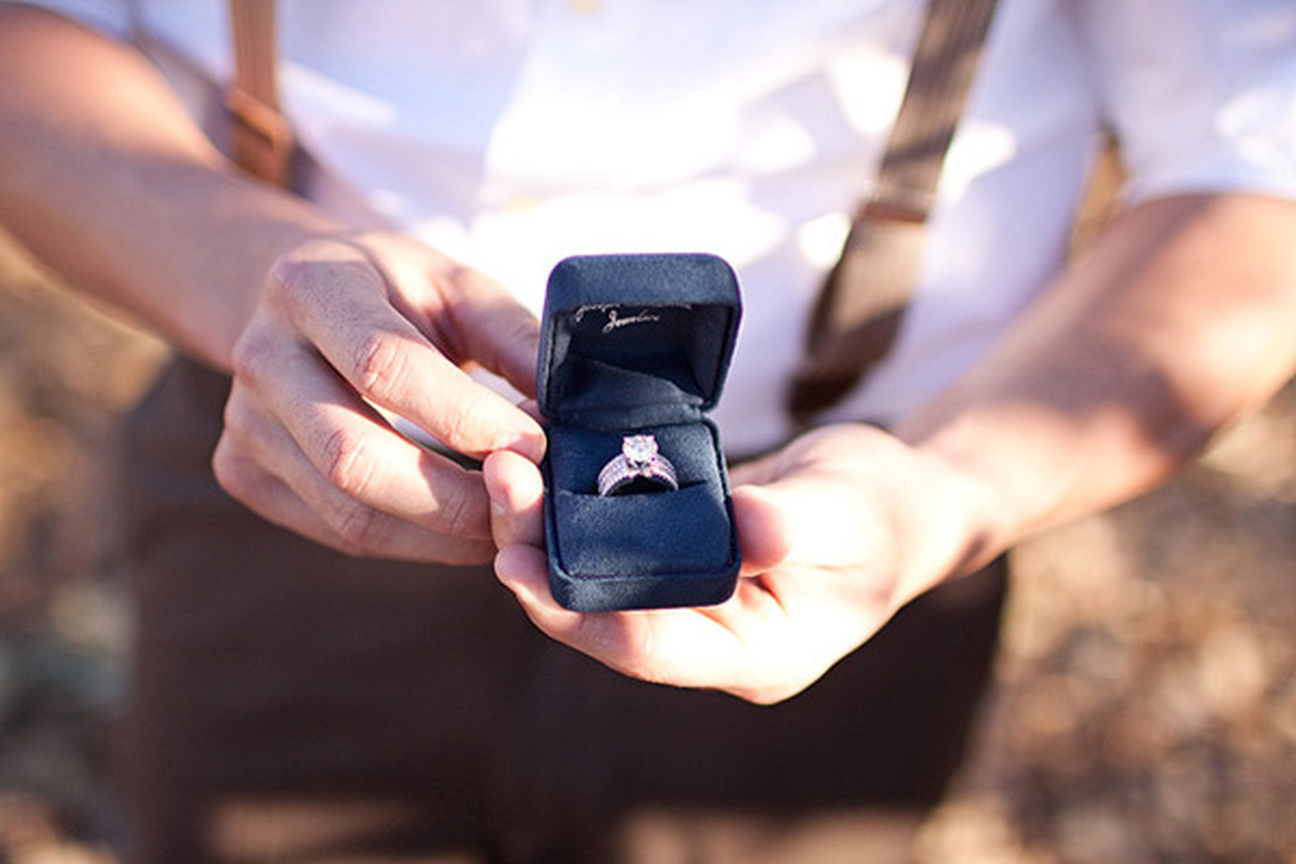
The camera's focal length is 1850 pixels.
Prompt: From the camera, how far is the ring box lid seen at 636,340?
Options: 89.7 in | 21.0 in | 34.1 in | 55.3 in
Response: 21.0 in

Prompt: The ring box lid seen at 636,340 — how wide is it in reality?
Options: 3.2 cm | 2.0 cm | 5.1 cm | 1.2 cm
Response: 5.1 cm

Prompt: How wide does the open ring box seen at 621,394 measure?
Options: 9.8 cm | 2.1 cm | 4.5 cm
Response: 4.5 cm

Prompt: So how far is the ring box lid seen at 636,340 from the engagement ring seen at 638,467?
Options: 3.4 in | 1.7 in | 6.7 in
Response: 1.7 in

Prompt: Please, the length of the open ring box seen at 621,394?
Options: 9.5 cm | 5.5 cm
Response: 9.5 cm

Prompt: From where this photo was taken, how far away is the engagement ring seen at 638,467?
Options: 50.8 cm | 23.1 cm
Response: 50.8 cm

